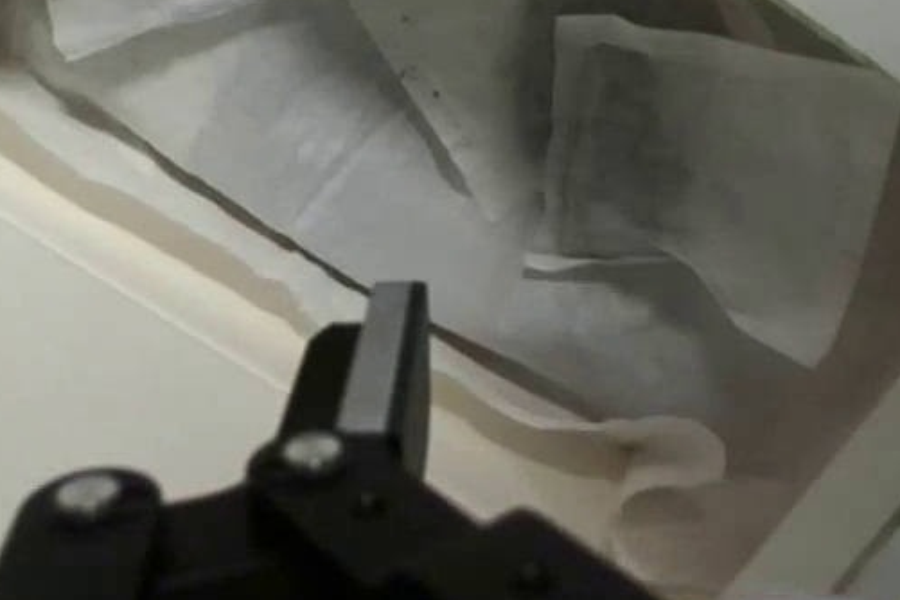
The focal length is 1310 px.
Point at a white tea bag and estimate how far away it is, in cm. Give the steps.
Position in the image: (721, 139)
Edges: (550, 143), (872, 226)
Size in pixels = √((872 − 550)² + (226 − 143)²) = 333 px
Physical size ≈ 7.7 cm
Depth = focal length × physical size / size in pixels = 1310 × 7.7 / 333 = 30.3 cm
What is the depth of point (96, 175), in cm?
28.8
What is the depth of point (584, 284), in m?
0.308
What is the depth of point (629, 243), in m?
0.307
